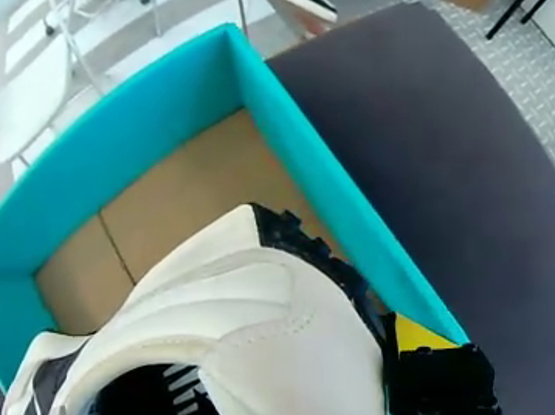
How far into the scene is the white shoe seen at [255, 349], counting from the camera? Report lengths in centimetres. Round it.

Around 7 centimeters.

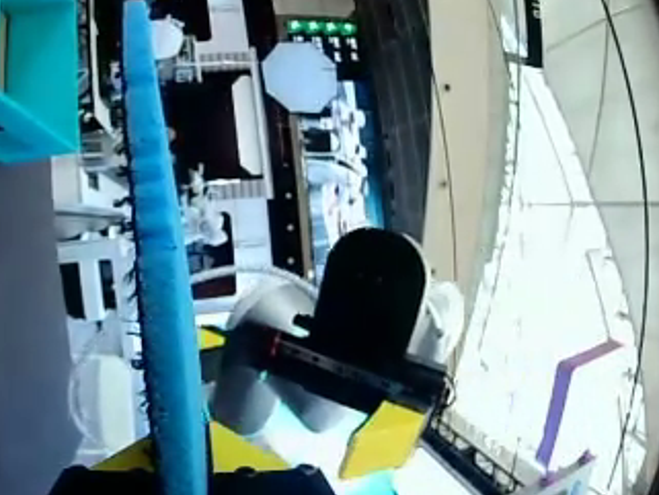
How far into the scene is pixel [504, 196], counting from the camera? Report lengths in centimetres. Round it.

Around 532 centimeters.

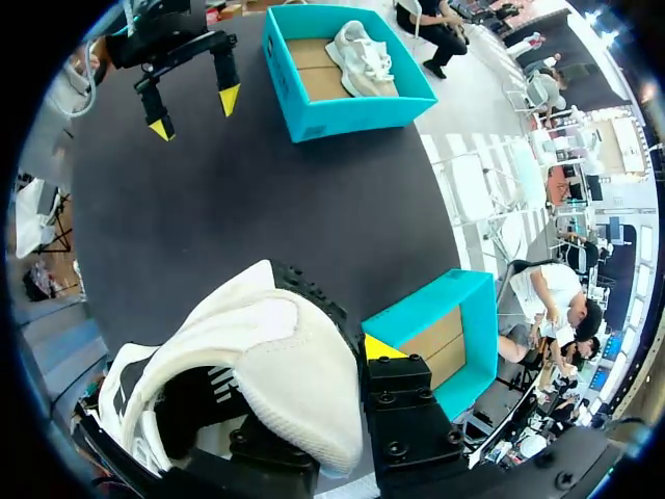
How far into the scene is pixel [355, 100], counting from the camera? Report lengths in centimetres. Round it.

Around 30 centimeters.

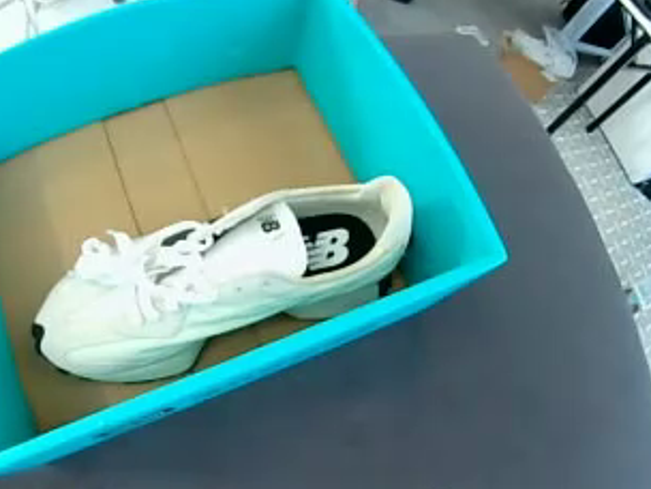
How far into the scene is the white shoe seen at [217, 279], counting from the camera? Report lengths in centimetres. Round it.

Around 27 centimeters.

